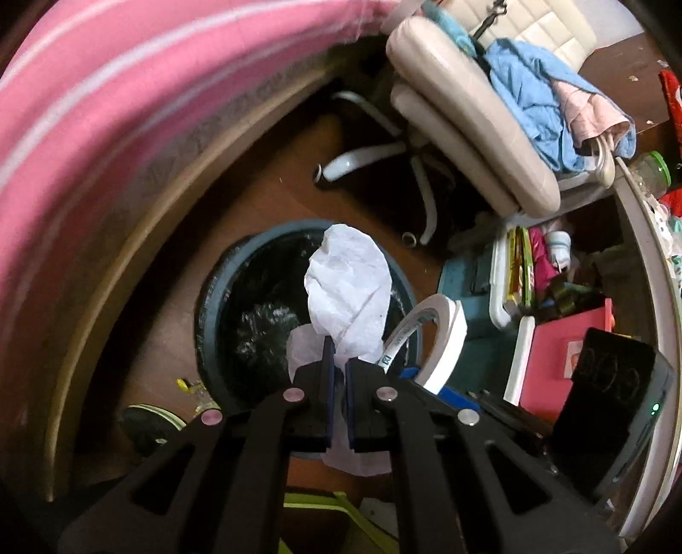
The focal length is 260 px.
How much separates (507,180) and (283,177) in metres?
0.52

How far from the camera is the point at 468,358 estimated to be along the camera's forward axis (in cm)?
64.9

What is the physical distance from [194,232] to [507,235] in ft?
2.68

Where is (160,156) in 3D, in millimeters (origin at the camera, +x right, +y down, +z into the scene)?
(-166, -114, 184)

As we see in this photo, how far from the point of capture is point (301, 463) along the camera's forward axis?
51.1cm

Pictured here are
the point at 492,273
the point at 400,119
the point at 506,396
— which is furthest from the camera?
the point at 400,119

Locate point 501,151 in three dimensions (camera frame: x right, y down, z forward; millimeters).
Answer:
(274, -213, 342)

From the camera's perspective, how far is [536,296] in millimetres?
539

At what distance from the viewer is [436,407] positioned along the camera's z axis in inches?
2.83

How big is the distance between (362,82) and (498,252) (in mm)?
725

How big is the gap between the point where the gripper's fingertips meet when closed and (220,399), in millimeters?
146

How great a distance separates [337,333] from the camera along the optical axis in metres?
0.11

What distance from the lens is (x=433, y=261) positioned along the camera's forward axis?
84.8 centimetres

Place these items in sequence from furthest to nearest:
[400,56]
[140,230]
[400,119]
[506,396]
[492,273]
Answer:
[400,119] → [492,273] → [506,396] → [400,56] → [140,230]

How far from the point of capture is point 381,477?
23.53 inches

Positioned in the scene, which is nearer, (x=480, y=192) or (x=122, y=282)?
(x=122, y=282)

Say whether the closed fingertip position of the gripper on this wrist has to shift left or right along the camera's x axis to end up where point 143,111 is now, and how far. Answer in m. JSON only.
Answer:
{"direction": "left", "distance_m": 0.138}

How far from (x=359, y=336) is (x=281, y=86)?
428mm

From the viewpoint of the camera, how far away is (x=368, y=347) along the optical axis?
11.7 cm

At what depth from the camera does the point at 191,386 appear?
1.376 ft

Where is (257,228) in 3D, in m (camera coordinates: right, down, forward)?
(-0.184, -0.113, 0.569)

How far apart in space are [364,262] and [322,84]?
0.60 meters

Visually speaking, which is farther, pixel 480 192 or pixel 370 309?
pixel 480 192

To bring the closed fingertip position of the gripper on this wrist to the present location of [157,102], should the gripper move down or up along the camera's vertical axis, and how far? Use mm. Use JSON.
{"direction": "up", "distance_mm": 165}

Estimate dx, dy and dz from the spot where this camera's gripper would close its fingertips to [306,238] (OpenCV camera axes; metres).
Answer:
(-0.037, -0.082, 0.176)

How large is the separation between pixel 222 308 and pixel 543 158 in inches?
25.48

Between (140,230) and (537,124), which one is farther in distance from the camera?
(537,124)
